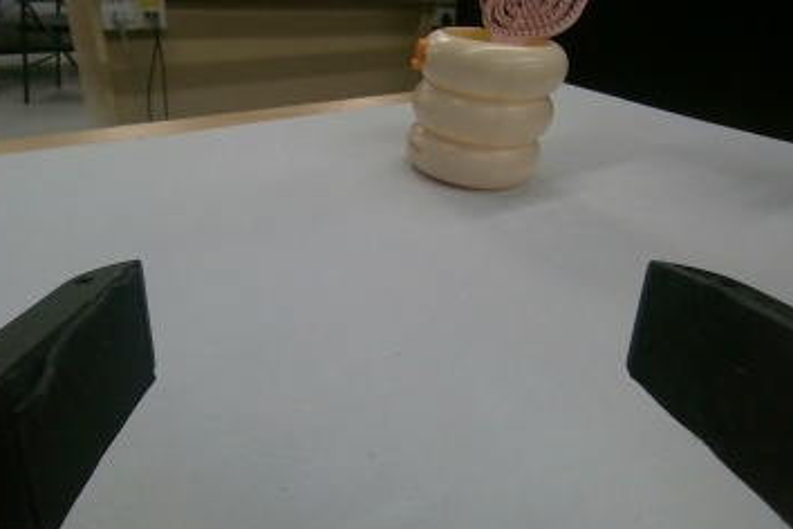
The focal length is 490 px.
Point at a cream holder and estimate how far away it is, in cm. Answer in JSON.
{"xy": [482, 104], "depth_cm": 32.8}
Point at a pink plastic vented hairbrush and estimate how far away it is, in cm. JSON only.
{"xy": [520, 21], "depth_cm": 32.0}
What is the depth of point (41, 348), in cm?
6.3
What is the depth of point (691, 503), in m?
0.162
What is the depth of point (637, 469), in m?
0.171
